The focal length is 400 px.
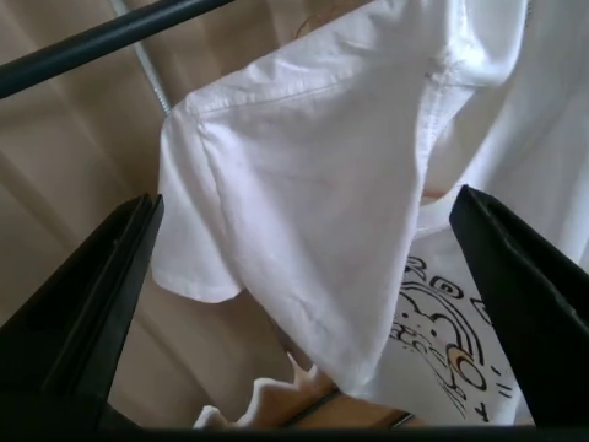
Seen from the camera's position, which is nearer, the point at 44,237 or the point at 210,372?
the point at 44,237

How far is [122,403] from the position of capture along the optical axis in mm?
993

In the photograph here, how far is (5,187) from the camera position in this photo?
55.6 centimetres

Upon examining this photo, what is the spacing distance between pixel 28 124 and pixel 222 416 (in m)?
1.058

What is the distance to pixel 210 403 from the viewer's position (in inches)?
47.23

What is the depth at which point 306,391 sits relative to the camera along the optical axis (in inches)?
50.14

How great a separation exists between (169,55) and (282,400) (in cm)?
111.0

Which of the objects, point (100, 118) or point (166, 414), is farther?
point (166, 414)

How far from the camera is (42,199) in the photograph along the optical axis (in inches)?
22.77

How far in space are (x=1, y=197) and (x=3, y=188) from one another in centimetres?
1.5

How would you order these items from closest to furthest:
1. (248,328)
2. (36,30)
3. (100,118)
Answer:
(36,30) < (100,118) < (248,328)

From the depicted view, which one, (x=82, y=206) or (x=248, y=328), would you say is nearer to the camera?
(x=82, y=206)

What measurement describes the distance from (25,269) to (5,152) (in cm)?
22.4

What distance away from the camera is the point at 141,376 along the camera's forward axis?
3.158 feet

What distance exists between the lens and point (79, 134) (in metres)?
0.572

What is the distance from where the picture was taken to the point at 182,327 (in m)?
0.914

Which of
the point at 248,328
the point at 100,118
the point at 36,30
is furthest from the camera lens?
the point at 248,328

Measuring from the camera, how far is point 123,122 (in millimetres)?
584

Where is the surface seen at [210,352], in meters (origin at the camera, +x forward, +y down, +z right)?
(1.029, 0.341, -0.219)

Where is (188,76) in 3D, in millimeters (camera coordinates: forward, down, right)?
(552, -202, -149)

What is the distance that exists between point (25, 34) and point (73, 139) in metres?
0.147

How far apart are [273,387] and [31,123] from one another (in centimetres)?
108.8

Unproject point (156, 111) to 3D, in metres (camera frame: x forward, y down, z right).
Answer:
(0.583, -0.163, -0.205)
